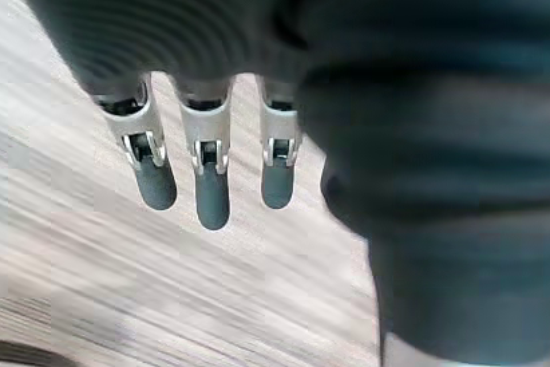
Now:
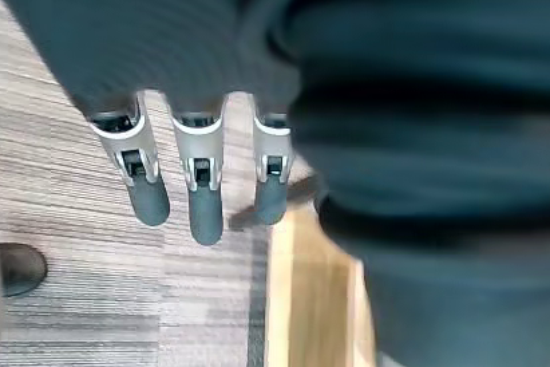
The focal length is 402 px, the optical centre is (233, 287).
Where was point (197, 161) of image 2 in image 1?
moved
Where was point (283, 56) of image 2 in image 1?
on the gripper
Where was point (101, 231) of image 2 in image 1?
[162, 358]
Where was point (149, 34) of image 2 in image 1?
on the gripper
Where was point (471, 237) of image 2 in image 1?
on the gripper
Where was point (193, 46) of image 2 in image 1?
on the gripper
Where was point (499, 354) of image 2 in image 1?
on the gripper
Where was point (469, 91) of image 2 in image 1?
on the gripper
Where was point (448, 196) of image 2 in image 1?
on the gripper
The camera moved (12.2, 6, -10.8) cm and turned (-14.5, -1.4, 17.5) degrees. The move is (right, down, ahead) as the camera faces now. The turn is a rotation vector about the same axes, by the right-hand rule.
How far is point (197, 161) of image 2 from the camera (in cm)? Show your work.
Same point in image 1: it moved, so can't triangulate
Depth ~ 14.1 cm
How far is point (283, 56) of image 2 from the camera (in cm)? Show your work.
Same point in image 1: it moves with the camera, so can't triangulate
Depth ~ 6.4 cm
